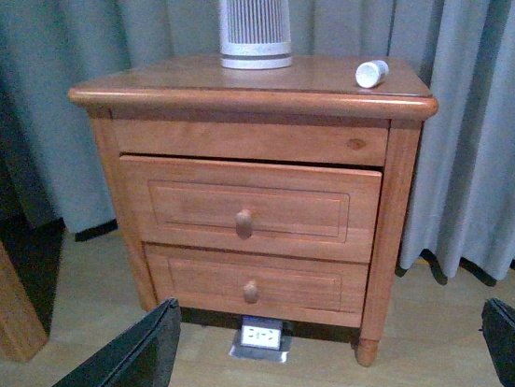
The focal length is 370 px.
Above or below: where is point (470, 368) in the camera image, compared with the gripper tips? Below
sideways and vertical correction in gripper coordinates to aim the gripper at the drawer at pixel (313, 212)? Right: 0.5 inches, down: 7.1 inches
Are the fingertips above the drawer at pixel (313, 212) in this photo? No
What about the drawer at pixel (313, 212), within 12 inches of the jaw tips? No
